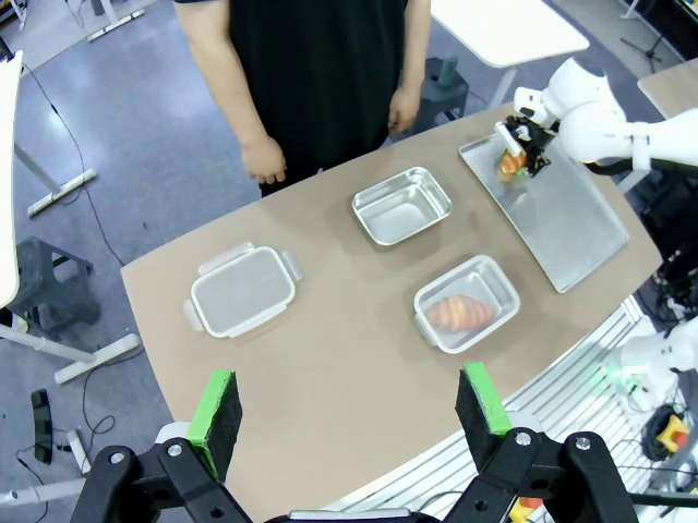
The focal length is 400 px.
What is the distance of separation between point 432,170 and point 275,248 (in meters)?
0.39

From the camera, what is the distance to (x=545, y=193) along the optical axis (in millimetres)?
866

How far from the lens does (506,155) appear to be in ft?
2.74

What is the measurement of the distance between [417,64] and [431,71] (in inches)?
38.03

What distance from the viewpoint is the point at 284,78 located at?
0.67 m

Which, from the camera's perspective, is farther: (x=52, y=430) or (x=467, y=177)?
(x=52, y=430)

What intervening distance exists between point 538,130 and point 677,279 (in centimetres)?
176.4

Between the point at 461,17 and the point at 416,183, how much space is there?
2.512 ft

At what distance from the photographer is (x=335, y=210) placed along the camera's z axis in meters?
0.81

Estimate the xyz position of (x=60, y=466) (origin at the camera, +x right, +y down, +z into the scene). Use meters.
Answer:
(-1.347, 0.933, 1.323)

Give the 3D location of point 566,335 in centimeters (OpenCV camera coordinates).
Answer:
(46.3, 14.4, 74.6)

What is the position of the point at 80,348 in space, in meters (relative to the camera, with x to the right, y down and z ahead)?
(-1.260, 0.379, 1.533)

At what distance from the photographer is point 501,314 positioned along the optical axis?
74.1 centimetres

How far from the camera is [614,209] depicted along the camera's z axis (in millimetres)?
872

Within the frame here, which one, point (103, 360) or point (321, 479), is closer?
point (321, 479)

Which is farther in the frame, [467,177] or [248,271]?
[467,177]

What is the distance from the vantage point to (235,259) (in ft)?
2.49

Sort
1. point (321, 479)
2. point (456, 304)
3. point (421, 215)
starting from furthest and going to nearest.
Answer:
point (421, 215) → point (456, 304) → point (321, 479)

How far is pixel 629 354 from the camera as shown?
0.83 metres

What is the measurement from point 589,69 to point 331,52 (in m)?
0.48

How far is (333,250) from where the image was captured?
78.4 cm

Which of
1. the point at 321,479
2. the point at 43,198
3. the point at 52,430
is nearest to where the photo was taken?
the point at 321,479

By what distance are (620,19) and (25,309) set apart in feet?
17.67
